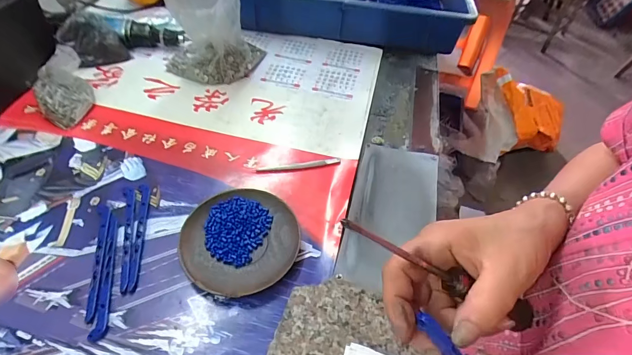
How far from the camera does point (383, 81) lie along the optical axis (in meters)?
0.562

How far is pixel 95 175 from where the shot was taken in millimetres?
405

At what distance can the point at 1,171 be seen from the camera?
398mm

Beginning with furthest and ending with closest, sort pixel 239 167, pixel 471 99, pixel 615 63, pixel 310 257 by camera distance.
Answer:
pixel 615 63, pixel 471 99, pixel 239 167, pixel 310 257

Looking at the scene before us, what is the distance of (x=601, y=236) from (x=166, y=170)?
41.0cm

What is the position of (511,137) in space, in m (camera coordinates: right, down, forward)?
(0.732, -0.152, 1.325)

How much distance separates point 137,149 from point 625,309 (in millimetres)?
477

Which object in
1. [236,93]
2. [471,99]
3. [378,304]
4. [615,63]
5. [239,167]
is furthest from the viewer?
[615,63]

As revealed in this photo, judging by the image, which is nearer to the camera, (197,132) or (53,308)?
(53,308)

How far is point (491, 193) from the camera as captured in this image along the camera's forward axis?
51.06 inches

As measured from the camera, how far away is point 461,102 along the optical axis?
5.158 ft

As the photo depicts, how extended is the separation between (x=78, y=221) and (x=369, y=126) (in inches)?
14.26

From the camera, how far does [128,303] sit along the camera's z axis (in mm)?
317

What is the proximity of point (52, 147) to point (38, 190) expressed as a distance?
0.067m

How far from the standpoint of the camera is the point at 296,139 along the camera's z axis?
18.14 inches

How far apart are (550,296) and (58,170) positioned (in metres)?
0.498

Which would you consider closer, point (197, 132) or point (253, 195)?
point (253, 195)

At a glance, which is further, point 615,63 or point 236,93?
point 615,63

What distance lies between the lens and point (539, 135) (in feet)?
3.844

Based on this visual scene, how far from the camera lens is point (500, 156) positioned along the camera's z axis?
1251mm

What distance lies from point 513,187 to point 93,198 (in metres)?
1.359

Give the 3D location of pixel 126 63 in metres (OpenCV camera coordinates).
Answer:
(-0.291, -0.175, 0.542)

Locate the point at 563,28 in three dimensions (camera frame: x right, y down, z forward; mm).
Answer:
(1504, -907, 2148)
